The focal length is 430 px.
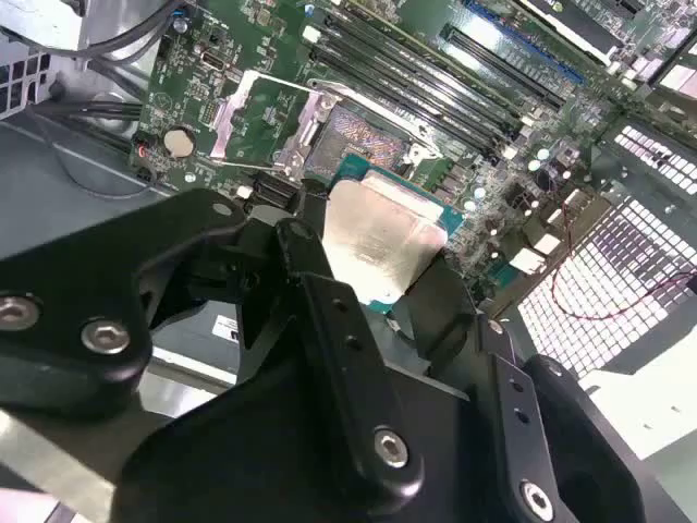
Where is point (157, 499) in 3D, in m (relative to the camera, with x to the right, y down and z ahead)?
(-0.022, 0.028, 0.049)

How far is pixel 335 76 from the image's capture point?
0.28 metres

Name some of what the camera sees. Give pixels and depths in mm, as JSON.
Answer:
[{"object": "cpu cover", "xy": [231, 108], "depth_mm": 244}]

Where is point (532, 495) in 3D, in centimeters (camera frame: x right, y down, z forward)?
(2.9, 3.7, 6.6)

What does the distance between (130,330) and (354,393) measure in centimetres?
3.4

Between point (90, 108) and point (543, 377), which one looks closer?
point (543, 377)

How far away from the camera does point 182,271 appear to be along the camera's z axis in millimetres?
97

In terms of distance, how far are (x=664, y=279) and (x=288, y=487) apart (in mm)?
259

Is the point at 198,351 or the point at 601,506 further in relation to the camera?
the point at 198,351

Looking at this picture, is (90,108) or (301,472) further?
(90,108)

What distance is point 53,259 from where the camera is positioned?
0.07 metres

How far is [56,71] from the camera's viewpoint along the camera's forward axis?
0.953ft

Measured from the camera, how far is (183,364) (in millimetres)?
217

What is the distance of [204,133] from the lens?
0.988 feet

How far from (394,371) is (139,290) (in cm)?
5.1

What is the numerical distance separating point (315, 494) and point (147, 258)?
0.159 ft

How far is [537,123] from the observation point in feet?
0.96

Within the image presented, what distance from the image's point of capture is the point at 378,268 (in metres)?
0.15
